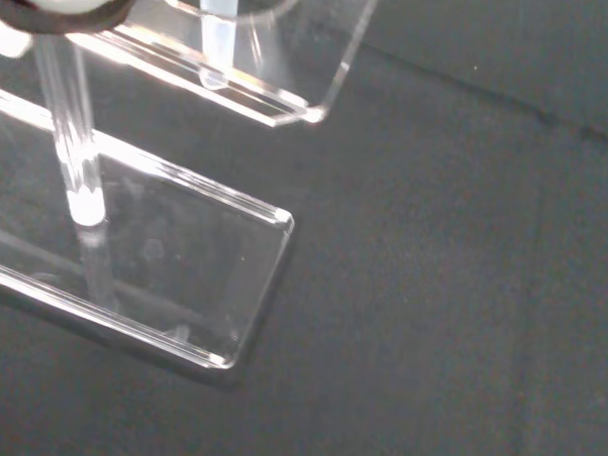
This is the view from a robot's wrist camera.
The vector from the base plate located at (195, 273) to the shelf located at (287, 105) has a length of seven inches.
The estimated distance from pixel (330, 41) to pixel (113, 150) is eight inches.
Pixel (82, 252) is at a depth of twelve inches.
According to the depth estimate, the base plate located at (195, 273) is thirteen inches from the camera.
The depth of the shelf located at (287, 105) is six inches.
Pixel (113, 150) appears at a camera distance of fourteen inches.
